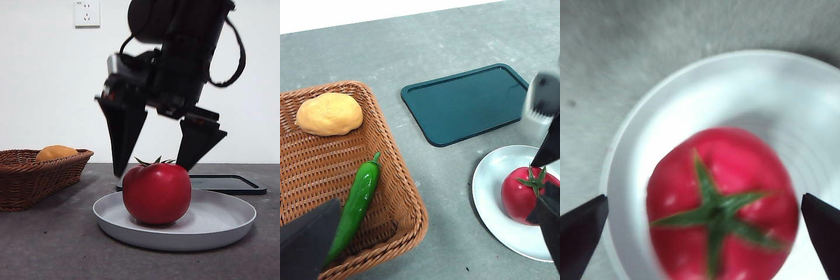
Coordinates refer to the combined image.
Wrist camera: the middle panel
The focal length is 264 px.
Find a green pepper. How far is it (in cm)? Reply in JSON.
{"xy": [356, 201], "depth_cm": 33.8}
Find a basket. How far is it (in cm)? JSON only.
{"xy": [406, 199], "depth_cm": 32.9}
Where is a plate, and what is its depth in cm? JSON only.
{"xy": [487, 187], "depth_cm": 41.0}
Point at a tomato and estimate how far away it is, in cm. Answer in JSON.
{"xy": [522, 195], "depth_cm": 34.6}
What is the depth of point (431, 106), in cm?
51.6
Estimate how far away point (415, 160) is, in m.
0.436
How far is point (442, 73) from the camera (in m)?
0.596
